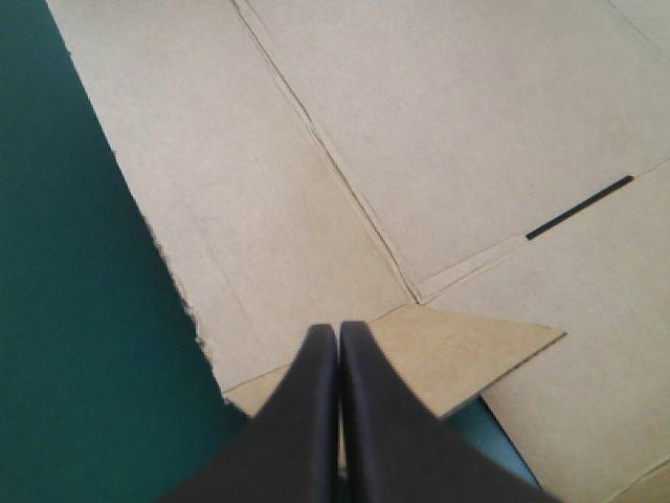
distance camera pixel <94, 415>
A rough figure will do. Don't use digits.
Ten inches.
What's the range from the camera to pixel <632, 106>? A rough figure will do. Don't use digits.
Eleven inches.
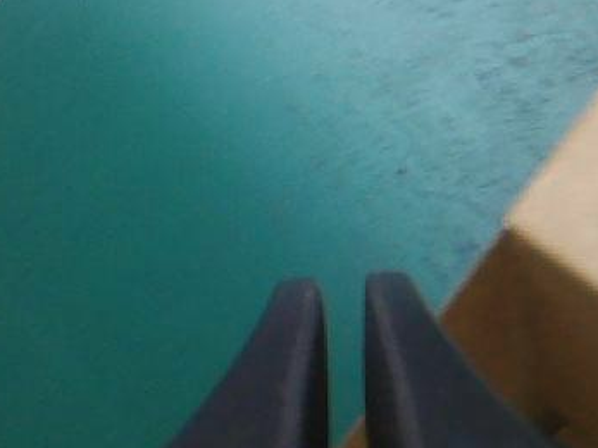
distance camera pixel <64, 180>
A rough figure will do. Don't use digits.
Twenty-three inches.
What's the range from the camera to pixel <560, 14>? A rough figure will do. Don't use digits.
Eighteen inches.
